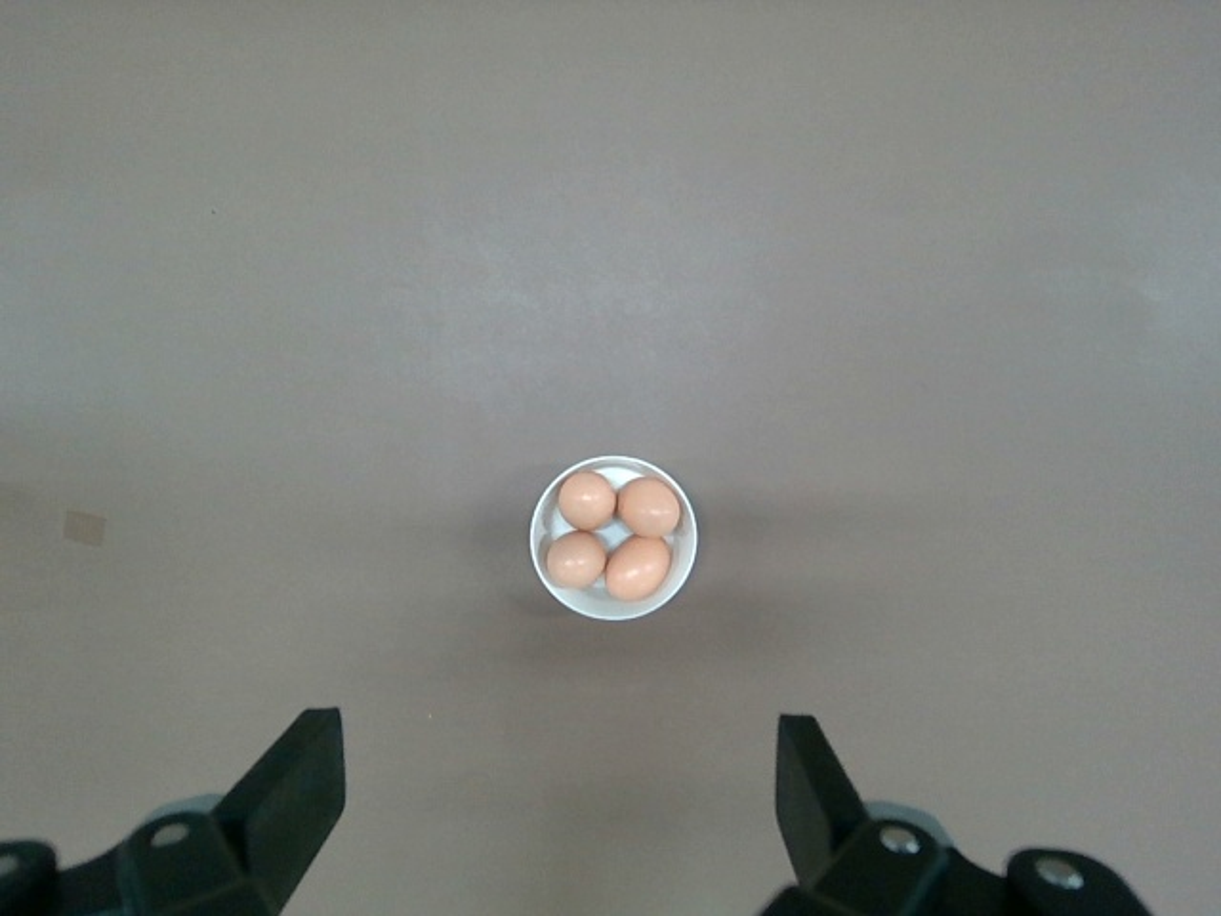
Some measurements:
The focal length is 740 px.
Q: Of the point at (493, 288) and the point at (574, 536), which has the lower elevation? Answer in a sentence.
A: It's the point at (493, 288).
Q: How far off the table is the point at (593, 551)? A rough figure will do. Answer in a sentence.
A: Its height is 5 cm.
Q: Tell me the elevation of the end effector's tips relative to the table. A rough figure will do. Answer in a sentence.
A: I'd estimate 41 cm.
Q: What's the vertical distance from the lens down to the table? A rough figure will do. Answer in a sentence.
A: The camera is at 57 cm.
